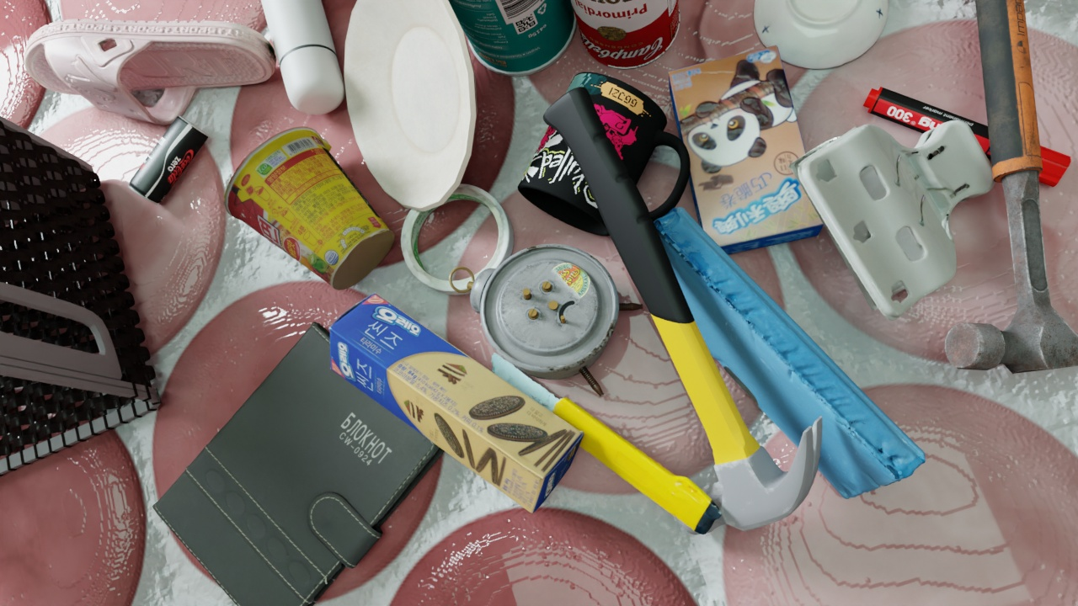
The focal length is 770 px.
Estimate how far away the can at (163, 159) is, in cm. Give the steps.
Endpoints: (193, 124), (141, 195)
True span ~ 8.1 cm
Apparent span = sqrt((193 - 141)**2 + (195 - 124)**2) = 88 px
Depth = focal length * true span / apparent span = 770 * 8.1 / 88 = 70.9 cm
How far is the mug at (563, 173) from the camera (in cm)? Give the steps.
Endpoints: (641, 91), (574, 227)
True span ~ 11.7 cm
Apparent span = sqrt((641 - 574)**2 + (227 - 91)**2) = 152 px
Depth = focal length * true span / apparent span = 770 * 11.7 / 152 = 59.3 cm
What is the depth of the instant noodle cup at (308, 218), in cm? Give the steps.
Endpoints: (251, 151), (371, 271)
True span ~ 14.0 cm
Apparent span = sqrt((371 - 251)**2 + (271 - 151)**2) = 170 px
Depth = focal length * true span / apparent span = 770 * 14.0 / 170 = 63.4 cm
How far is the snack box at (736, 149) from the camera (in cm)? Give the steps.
Endpoints: (723, 58), (766, 246)
True span ~ 15.0 cm
Apparent span = sqrt((766 - 723)**2 + (246 - 58)**2) = 193 px
Depth = focal length * true span / apparent span = 770 * 15.0 / 193 = 59.8 cm
